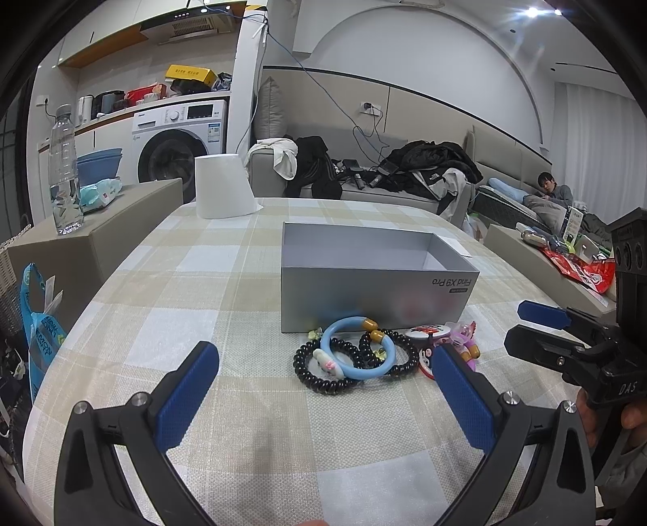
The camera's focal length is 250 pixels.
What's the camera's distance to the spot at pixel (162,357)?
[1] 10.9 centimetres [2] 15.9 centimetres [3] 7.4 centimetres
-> [2]
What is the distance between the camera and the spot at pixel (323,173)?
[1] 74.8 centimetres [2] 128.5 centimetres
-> [2]
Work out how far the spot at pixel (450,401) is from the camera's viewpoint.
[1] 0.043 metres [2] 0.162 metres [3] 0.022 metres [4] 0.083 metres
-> [4]
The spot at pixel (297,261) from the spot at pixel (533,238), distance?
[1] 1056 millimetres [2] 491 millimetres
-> [2]
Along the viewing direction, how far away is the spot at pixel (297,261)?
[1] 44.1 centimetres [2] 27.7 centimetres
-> [2]
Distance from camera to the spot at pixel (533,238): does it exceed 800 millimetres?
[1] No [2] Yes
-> [1]
